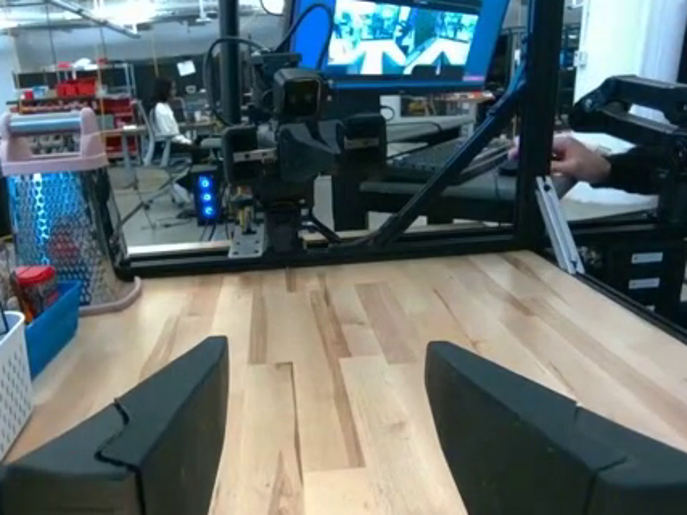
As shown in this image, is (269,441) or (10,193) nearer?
(269,441)

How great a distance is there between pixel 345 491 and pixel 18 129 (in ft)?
1.782

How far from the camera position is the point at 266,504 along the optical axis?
0.278 m

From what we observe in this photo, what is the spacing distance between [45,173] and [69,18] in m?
3.639

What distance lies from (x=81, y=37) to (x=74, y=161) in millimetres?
3627

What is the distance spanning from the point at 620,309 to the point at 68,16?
13.321 feet

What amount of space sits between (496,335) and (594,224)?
492mm

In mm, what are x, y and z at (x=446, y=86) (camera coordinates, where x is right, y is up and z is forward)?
(239, 406, 1280)

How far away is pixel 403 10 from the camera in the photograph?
3.694ft

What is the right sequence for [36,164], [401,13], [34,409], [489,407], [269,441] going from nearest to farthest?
[489,407], [269,441], [34,409], [36,164], [401,13]

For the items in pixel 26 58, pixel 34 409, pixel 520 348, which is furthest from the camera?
pixel 26 58

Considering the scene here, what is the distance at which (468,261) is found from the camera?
58.7 centimetres

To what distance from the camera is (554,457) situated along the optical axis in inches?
2.65

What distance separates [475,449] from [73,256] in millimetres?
624

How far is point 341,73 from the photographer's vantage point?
3.553 feet

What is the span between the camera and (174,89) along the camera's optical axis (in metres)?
3.618

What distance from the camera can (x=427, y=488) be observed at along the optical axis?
29.2 cm

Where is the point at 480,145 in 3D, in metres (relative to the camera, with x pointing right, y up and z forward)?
(0.186, 0.154, 0.750)

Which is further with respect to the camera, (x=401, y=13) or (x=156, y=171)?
(x=156, y=171)

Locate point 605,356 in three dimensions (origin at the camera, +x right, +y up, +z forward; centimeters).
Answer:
(19.3, -7.4, 40.9)

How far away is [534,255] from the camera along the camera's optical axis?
604 mm

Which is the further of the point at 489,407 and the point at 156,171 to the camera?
the point at 156,171

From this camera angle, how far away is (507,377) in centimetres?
8.8
